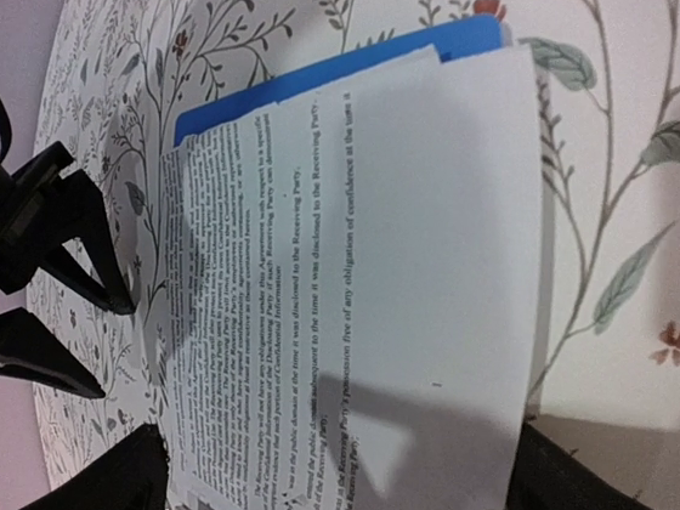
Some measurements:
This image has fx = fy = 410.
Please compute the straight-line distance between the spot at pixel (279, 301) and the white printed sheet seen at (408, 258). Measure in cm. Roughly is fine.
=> 5 centimeters.
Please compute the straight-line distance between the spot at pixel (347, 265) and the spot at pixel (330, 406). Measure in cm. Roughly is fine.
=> 5 centimeters.
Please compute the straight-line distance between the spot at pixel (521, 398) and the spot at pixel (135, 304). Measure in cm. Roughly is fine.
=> 21 centimeters.
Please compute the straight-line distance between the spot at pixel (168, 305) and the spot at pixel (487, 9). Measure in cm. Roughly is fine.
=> 19 centimeters.
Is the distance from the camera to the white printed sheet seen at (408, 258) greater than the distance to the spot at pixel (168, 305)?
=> No.
